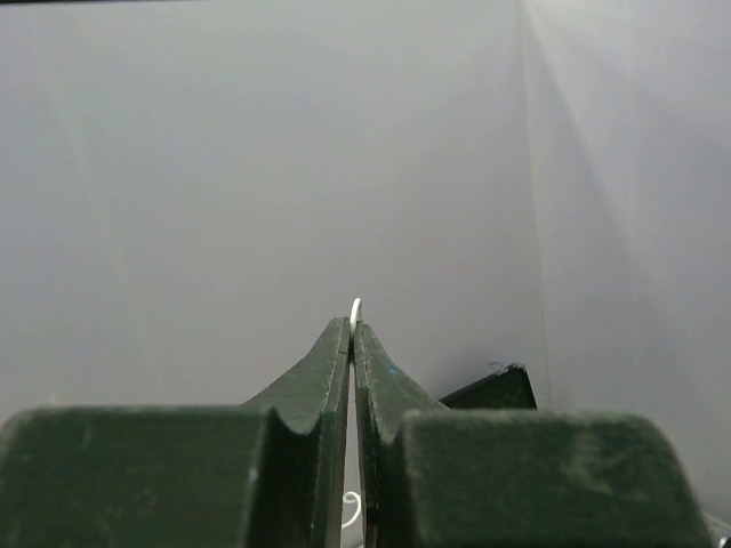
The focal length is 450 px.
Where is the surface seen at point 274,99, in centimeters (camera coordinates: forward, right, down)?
(67.5, -12.4, -26.9)

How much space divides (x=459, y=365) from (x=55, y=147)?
0.792 m

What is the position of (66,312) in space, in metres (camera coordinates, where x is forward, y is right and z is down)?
(0.584, -0.382, 0.045)

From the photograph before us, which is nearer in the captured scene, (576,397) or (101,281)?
(101,281)

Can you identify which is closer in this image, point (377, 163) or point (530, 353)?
point (377, 163)

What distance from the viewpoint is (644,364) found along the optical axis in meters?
0.847

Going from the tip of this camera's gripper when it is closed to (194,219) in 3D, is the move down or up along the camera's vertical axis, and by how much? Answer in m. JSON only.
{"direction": "up", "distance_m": 0.102}

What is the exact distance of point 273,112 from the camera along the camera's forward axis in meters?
0.677

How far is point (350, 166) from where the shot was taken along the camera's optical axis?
2.459ft

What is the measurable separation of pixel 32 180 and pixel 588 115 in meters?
0.872

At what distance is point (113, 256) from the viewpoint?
60.3 centimetres

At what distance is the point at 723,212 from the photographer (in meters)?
0.657

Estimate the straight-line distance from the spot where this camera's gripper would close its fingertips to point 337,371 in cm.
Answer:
5.1

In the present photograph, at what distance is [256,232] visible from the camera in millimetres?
692

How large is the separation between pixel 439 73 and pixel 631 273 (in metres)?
0.510

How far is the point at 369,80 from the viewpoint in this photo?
742 mm

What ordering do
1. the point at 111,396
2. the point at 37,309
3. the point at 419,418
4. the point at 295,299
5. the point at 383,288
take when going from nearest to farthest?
the point at 419,418 < the point at 37,309 < the point at 111,396 < the point at 295,299 < the point at 383,288

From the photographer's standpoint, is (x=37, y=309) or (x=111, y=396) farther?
(x=111, y=396)

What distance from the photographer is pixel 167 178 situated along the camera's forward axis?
623mm

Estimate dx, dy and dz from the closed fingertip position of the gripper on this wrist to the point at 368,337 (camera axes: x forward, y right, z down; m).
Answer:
(-0.026, 0.005, -0.002)

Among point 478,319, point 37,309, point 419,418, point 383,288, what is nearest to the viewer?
point 419,418

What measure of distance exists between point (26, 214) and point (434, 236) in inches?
25.13

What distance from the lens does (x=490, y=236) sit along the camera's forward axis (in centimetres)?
92.7

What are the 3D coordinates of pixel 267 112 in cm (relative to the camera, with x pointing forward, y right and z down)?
(67.3, -13.4, -25.0)

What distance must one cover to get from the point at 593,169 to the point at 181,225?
2.375 ft

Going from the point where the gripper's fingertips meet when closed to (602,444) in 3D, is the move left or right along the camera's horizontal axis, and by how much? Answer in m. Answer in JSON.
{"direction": "right", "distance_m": 0.019}

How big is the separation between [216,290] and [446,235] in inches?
17.46
